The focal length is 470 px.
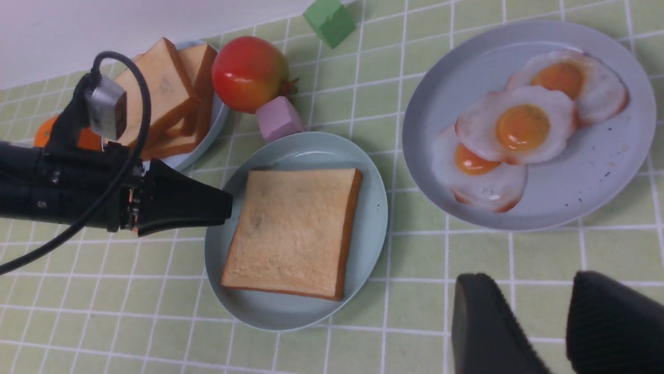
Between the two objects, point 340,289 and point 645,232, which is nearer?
point 645,232

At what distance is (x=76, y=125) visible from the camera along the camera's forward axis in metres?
0.359

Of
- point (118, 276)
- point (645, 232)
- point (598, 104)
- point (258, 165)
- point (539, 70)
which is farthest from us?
point (118, 276)

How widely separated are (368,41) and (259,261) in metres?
0.258

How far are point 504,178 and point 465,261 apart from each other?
2.87 inches

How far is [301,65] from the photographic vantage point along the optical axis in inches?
20.98

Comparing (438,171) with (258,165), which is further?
(258,165)

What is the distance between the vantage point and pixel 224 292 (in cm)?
44.0

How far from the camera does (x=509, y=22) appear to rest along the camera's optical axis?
44.0 cm

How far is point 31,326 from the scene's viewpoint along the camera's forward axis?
55.6cm

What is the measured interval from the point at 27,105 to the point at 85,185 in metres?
0.547

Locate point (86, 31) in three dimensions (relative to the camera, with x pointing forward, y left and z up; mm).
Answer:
(651, 351, 225)

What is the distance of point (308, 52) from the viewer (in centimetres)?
53.6

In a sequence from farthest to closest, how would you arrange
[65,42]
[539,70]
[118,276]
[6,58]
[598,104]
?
[6,58] > [65,42] > [118,276] > [539,70] > [598,104]

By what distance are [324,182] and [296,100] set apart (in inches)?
5.07

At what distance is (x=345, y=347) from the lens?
38.7 cm

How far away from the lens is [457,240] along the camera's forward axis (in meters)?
0.382

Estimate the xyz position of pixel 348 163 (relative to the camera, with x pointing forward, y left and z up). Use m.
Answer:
(0.448, -0.006, 0.031)

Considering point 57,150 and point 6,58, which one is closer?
point 57,150

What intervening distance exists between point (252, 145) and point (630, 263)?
0.366 metres

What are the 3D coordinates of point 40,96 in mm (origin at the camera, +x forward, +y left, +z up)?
(754, 482, 158)

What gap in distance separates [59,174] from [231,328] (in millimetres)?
197

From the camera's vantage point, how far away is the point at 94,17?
62.0 cm
